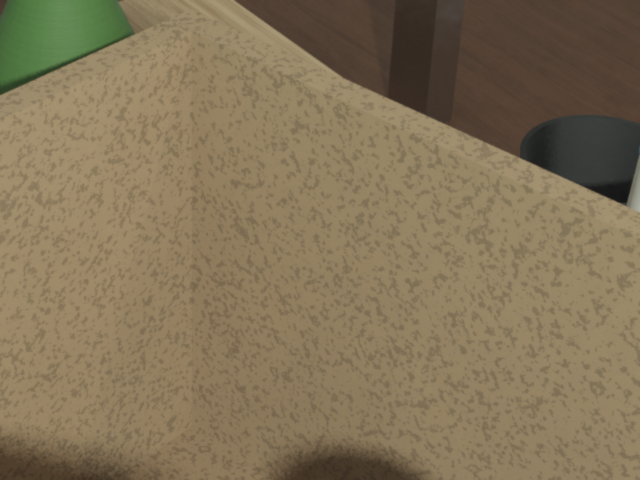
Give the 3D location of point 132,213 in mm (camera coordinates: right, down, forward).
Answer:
(-79, -11, 643)

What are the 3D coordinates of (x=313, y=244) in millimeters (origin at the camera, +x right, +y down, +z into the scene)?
(-3, 2, 630)

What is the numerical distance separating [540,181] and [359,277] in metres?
0.106

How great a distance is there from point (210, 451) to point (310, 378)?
91 mm

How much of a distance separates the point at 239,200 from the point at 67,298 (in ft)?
0.274

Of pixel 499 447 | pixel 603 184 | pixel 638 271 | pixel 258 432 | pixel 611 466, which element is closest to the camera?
pixel 638 271

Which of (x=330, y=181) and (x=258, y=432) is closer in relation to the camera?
(x=330, y=181)

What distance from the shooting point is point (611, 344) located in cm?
54.4

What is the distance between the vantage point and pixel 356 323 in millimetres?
633

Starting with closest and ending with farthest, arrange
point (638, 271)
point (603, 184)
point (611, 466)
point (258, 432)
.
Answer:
point (638, 271) → point (611, 466) → point (258, 432) → point (603, 184)

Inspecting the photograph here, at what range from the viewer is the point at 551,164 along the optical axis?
0.819m

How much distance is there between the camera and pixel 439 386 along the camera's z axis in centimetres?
61.5

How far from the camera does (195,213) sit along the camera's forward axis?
0.674 meters

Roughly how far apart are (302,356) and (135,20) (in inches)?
19.74

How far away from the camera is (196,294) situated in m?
0.699

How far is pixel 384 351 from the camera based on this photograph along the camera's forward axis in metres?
0.629

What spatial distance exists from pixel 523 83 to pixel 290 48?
4.539 feet

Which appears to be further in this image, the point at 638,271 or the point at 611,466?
the point at 611,466

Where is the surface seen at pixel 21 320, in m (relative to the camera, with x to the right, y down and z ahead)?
(-0.121, 0.033, 0.615)

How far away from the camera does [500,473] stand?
61.3 cm

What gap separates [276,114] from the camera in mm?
611

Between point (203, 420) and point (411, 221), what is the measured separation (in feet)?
0.667
